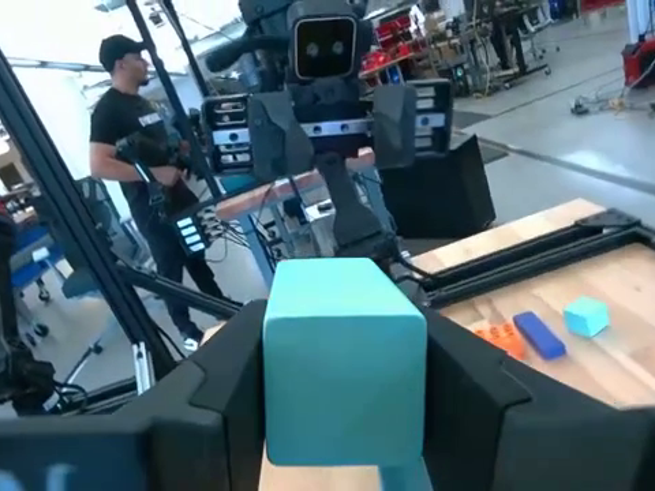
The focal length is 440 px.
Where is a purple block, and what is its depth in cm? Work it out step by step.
Location: (545, 341)
Opposite edges: (518, 314), (558, 357)
Span in pixels = √((558 - 518)² + (357 - 314)²) = 59 px
True span ≈ 7.1 cm
Distance = focal length × true span / span in pixels = 440 × 7.1 / 59 = 52.9 cm
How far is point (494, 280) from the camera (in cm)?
63.4
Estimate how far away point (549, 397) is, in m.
0.060
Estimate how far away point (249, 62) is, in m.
0.341
